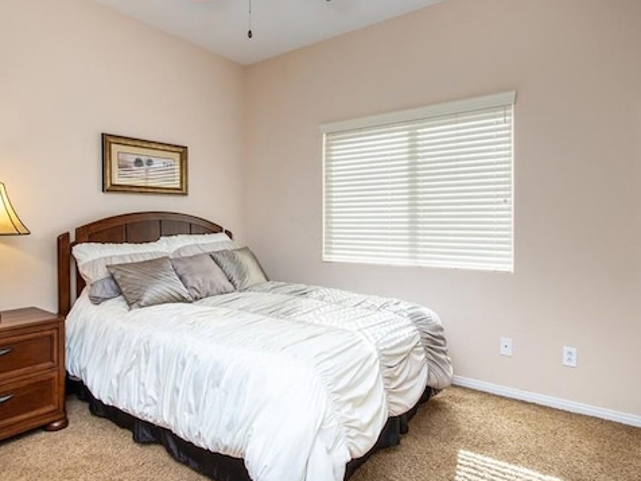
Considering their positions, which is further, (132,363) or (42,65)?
(42,65)

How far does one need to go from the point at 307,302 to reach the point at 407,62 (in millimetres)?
2000

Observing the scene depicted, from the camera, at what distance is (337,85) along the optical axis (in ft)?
11.8

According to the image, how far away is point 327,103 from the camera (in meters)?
3.66

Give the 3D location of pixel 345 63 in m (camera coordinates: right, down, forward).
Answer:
(0.21, -1.50, 3.55)

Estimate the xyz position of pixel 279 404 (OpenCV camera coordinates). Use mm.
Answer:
(-157, 623, 1599)

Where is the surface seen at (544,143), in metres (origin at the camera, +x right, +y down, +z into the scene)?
(1.43, -0.62, 2.71)

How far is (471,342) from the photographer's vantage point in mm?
3031

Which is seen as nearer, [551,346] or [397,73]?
[551,346]

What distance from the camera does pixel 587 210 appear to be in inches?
102

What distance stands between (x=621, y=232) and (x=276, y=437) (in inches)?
89.4

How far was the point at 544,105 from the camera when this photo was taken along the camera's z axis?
2.71m

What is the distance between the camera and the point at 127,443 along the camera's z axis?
223 cm

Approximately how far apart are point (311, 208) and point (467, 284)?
59.4 inches

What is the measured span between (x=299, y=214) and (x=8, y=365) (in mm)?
2420

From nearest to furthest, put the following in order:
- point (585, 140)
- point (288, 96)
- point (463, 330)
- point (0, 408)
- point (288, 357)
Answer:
point (288, 357) < point (0, 408) < point (585, 140) < point (463, 330) < point (288, 96)

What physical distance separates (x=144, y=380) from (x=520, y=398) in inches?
92.9

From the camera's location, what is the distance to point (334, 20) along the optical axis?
331 centimetres

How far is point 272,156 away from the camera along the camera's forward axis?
4055mm

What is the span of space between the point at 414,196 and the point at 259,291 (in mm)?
1393

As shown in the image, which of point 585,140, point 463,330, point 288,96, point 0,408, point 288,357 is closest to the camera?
point 288,357

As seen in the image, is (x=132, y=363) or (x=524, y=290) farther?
(x=524, y=290)

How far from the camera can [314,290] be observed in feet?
10.0
